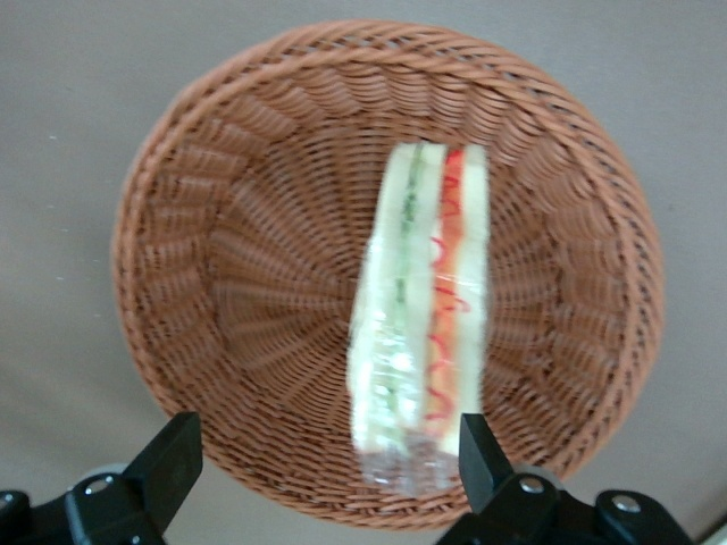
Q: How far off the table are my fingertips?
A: ~13 cm
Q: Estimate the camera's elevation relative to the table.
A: ~27 cm
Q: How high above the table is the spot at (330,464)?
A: ~3 cm
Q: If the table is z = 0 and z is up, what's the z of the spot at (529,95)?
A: ~6 cm
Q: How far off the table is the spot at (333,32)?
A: ~6 cm
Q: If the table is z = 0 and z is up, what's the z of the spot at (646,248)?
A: ~6 cm
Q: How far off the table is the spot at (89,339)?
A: ~0 cm
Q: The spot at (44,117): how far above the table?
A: ~0 cm
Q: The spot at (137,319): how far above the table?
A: ~5 cm
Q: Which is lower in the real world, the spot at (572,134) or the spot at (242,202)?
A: the spot at (242,202)
